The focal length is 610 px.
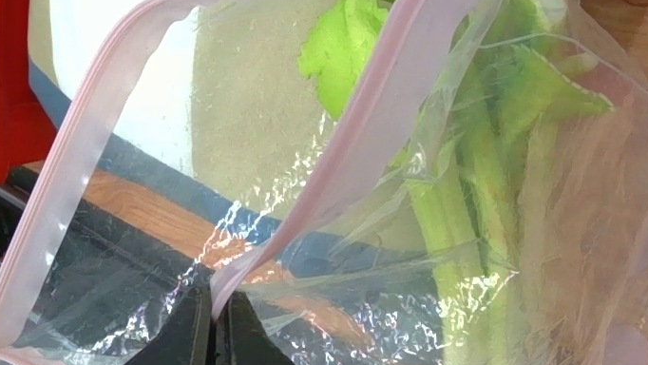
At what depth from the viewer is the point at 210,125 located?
0.972 feet

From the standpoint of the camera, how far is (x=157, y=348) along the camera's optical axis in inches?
3.90

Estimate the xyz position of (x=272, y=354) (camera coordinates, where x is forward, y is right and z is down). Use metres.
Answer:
(0.099, -0.009, 0.028)

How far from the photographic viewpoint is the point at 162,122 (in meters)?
0.313

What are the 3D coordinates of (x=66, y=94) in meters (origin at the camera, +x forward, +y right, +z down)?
(0.380, -0.167, -0.058)

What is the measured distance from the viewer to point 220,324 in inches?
4.63

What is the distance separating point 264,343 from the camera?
104mm

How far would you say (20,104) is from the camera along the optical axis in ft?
1.672

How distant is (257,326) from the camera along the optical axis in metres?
0.115

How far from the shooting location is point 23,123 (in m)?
0.519

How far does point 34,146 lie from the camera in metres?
0.541
